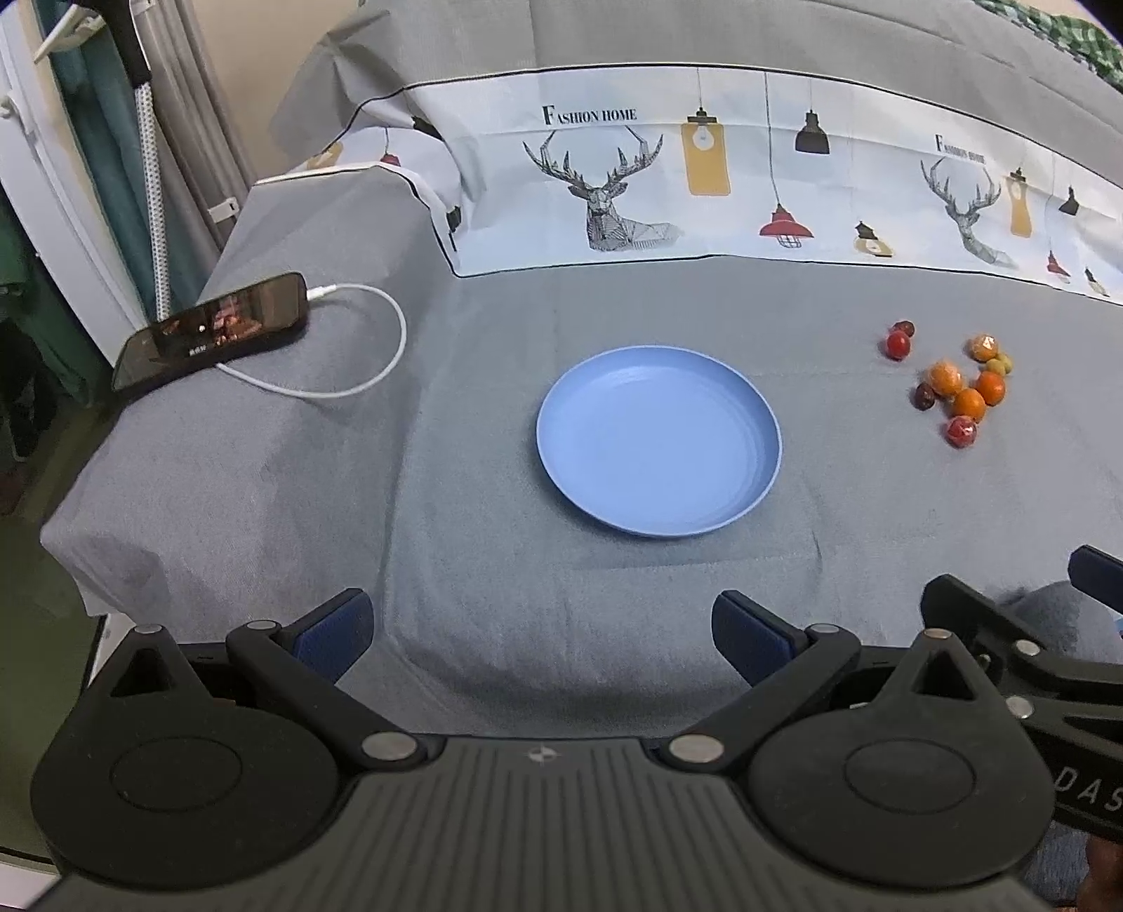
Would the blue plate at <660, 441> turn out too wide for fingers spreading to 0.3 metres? No
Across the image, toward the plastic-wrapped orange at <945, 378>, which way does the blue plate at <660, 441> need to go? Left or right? right
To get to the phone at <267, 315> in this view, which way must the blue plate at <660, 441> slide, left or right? left
